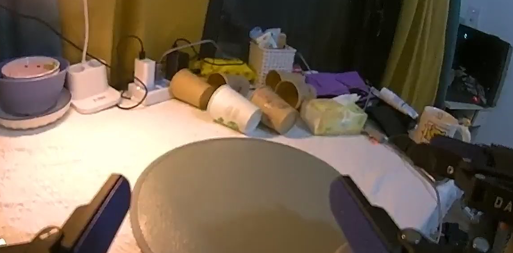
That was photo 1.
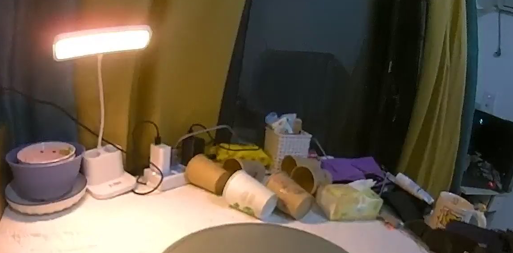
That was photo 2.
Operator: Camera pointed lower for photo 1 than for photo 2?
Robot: yes
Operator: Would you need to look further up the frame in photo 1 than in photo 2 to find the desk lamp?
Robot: yes
